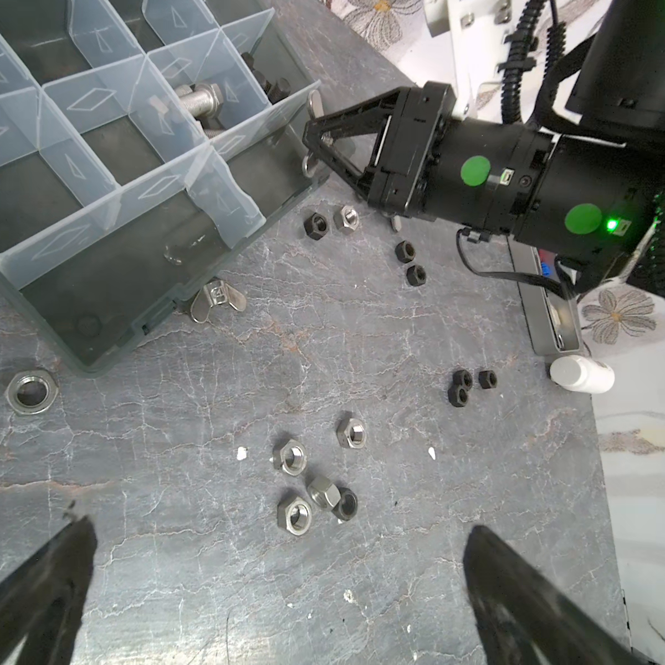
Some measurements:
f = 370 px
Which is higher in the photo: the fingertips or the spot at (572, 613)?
The fingertips.

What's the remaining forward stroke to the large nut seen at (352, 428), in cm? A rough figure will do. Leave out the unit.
19

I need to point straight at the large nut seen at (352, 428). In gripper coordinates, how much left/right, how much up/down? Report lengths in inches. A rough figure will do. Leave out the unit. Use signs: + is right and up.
[3, -5]

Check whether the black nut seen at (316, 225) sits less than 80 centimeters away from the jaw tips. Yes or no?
Yes.

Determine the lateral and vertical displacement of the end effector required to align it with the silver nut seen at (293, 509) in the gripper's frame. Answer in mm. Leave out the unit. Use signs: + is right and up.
[14, -149]

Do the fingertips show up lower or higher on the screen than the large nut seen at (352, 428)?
Lower.

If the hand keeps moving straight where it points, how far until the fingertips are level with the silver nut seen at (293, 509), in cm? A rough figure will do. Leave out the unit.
13

